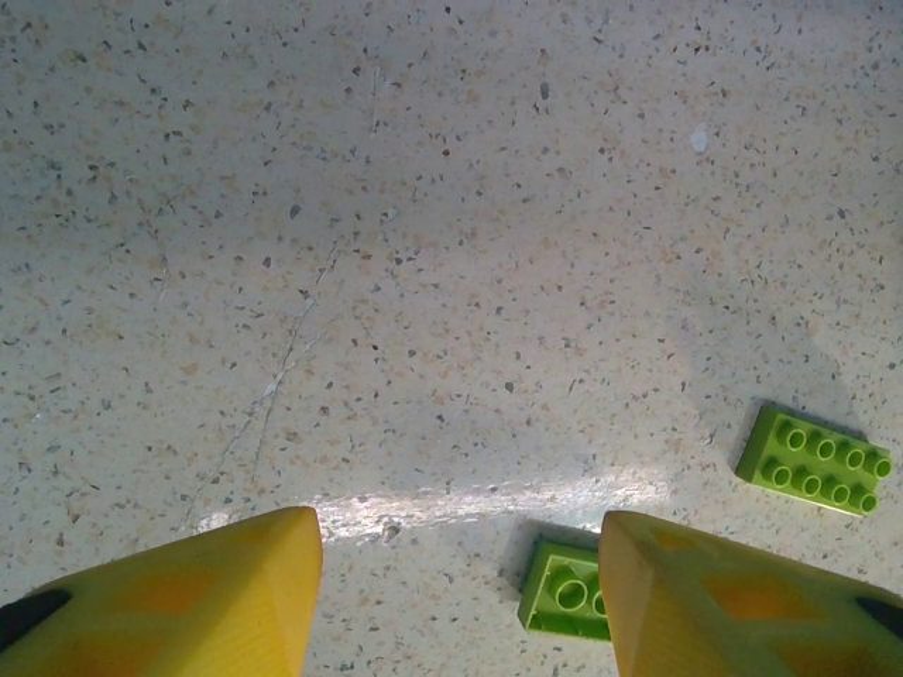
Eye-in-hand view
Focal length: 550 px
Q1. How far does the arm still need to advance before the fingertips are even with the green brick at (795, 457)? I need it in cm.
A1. 11.3 centimetres.

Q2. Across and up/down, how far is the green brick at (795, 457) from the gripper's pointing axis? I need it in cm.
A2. Right by 13.8 centimetres / down by 7.3 centimetres.

